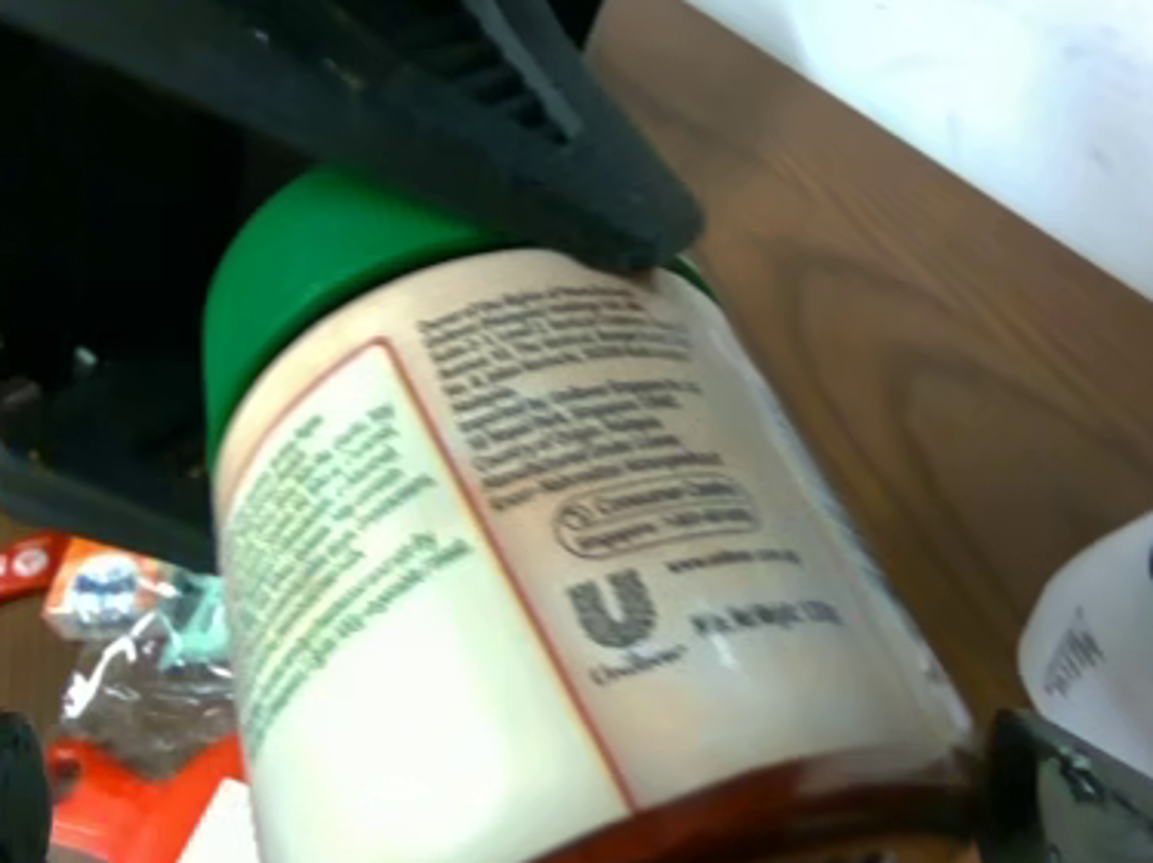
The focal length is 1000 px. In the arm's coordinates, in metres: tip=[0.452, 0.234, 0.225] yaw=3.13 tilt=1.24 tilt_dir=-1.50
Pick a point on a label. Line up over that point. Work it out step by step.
Label: at (568, 624)
Spot straight below the gripper: (491, 803)
Error right in the picture ≈ 0.012 m
Error up in the picture ≈ 0.002 m
Picture right, in the arm's axes = (cos(yaw), sin(yaw)) = (cos(3.13), sin(3.13)) = (-1.000, 0.012)
Picture up, in the arm's axes = (-sin(yaw), cos(yaw)) = (-0.012, -1.000)
Move = error right × picture right + error up × picture up = 0.012 × (-1.000, 0.012) + 0.002 × (-0.012, -1.000) = (-0.012, -0.002) m
New position = tip + move = (0.452, 0.234) + (-0.012, -0.002) = (0.440, 0.232) m
Length of the move = √((-0.012)² + (-0.002)²) = 0.012 m
Lined up already (within 0.02 m)? 0.012 < 0.02, so yes
